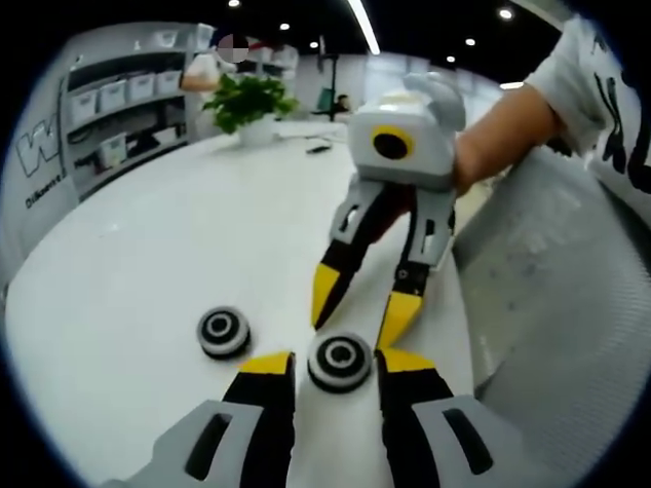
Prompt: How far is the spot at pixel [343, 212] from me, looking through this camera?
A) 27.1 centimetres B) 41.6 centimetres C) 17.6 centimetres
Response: C) 17.6 centimetres

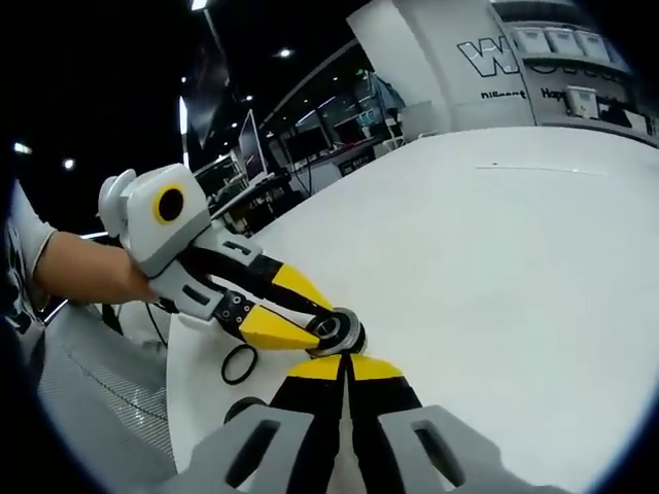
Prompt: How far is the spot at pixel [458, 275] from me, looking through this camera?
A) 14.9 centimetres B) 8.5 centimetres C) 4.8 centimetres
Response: A) 14.9 centimetres

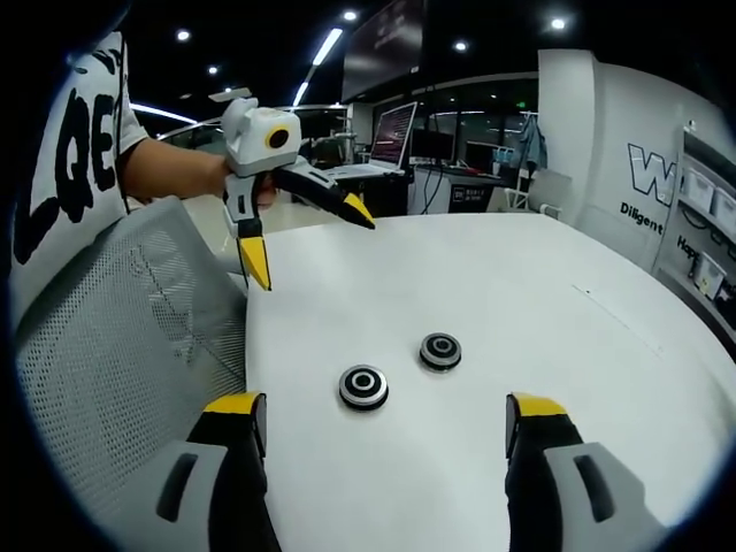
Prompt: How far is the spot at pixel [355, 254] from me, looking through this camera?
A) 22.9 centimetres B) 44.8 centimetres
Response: B) 44.8 centimetres

